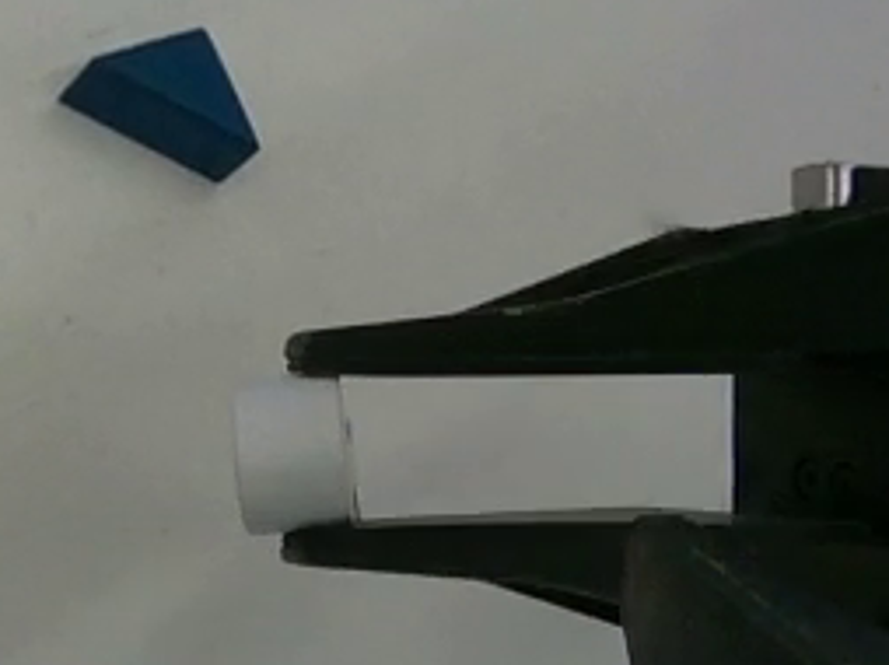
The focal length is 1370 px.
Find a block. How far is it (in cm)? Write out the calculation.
Position in the image: (166, 96)
Endpoints: (105, 53), (250, 130)
Size in pixels = √((250 − 105)² + (130 − 53)²) = 164 px
Real size ≈ 4.8 cm
Depth = focal length × real size ÷ size in pixels = 1370 × 4.8 ÷ 164 = 40.1 cm
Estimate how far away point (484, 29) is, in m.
0.500
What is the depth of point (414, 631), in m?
0.425
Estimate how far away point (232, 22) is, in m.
0.447
